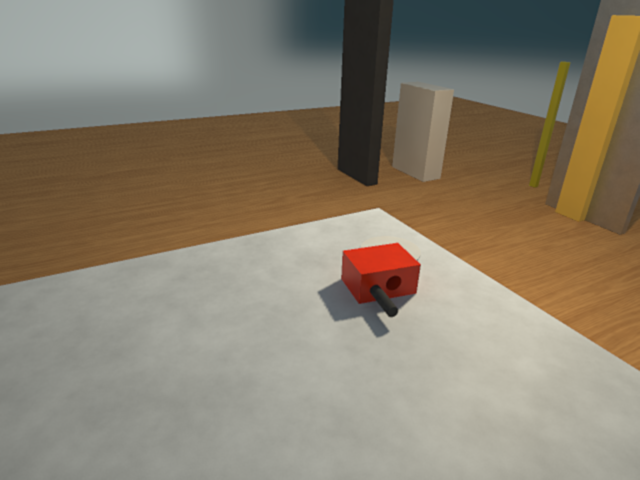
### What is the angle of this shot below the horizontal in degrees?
27°.

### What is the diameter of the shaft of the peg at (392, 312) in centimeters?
1.5 cm.

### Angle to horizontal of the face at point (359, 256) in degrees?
0°.

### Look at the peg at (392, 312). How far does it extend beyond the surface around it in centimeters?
5.2 cm.

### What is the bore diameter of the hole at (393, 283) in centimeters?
2.3 cm.

